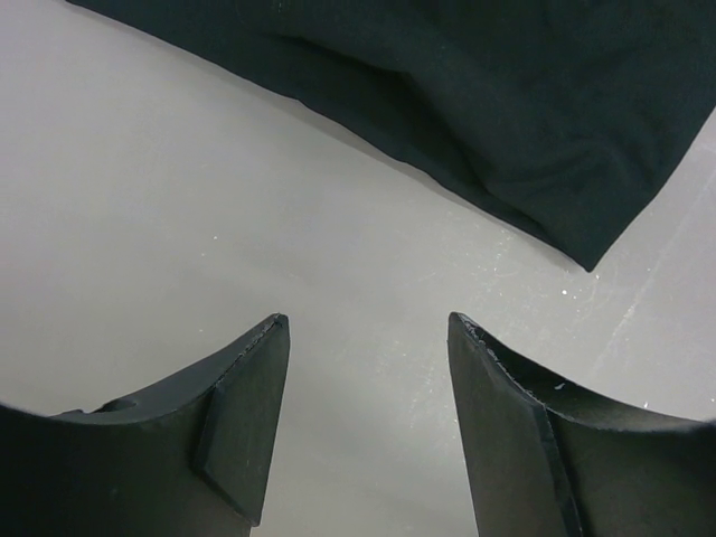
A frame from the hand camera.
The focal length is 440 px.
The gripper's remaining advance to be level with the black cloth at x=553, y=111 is 0.143 m.
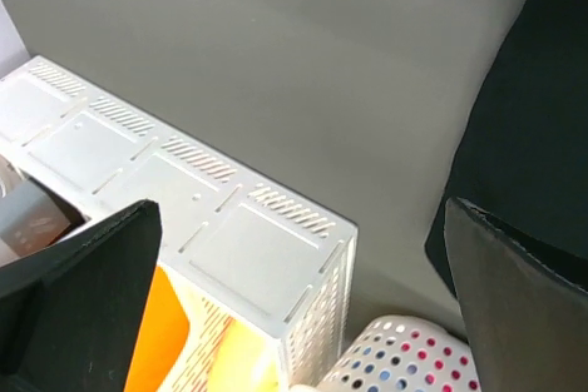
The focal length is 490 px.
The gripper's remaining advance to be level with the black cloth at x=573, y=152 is 0.036 m.
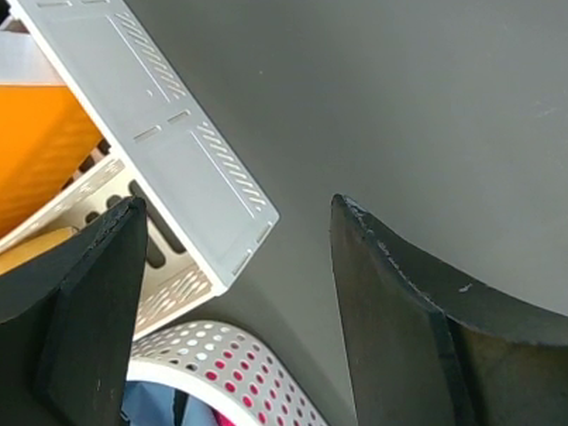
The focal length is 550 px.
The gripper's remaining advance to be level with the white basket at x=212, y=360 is 0.024 m.
